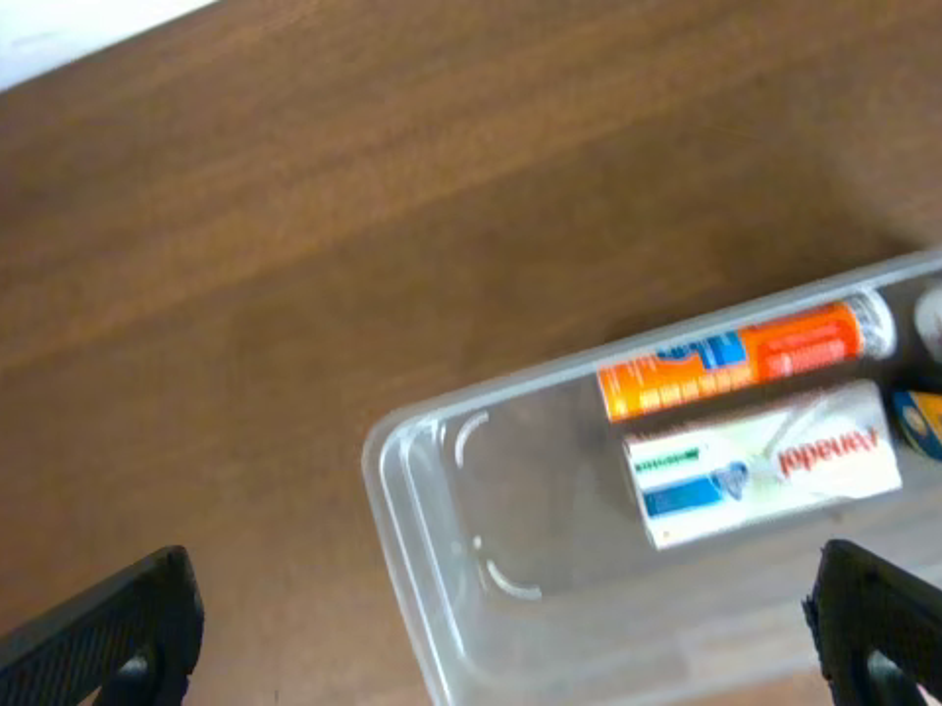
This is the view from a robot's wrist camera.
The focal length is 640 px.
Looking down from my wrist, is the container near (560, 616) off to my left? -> no
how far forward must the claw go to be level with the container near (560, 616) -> 6.8 in
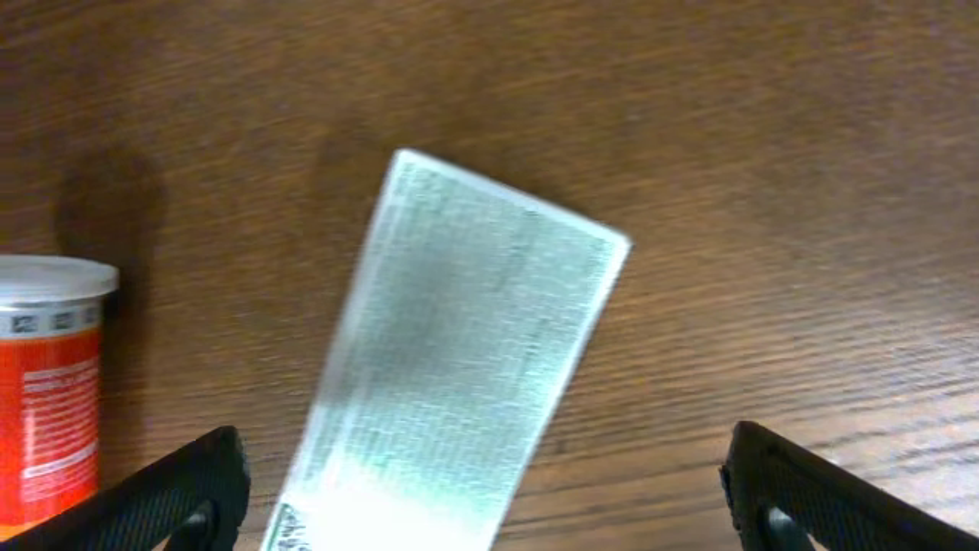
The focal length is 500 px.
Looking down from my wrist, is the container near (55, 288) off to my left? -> yes
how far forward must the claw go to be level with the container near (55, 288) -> 1.6 in
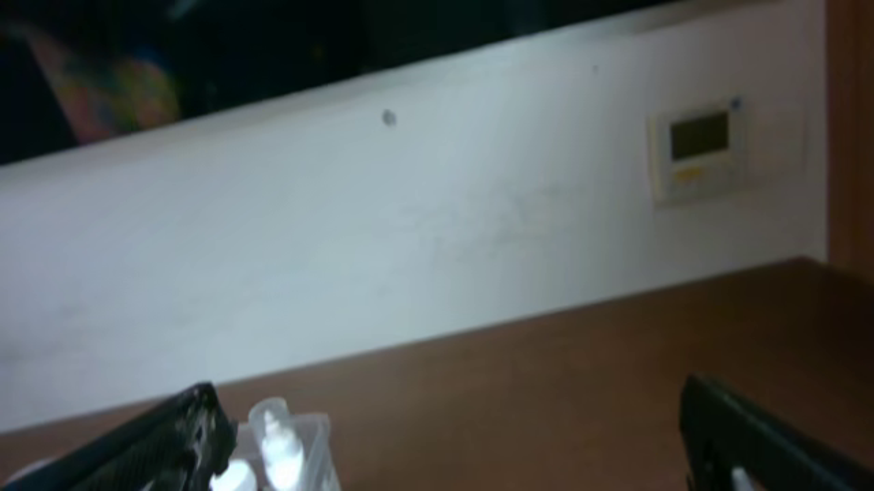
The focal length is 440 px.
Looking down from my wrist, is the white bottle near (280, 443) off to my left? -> yes
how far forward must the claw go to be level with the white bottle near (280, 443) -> 7.3 in
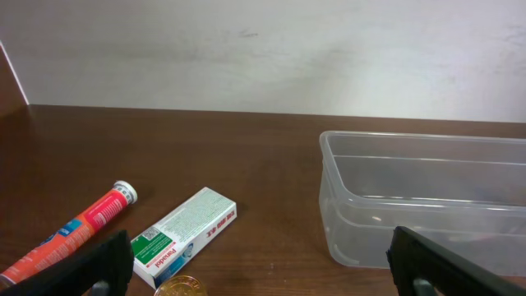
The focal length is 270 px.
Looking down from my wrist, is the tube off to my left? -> yes
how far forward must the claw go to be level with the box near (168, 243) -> 5.0 in
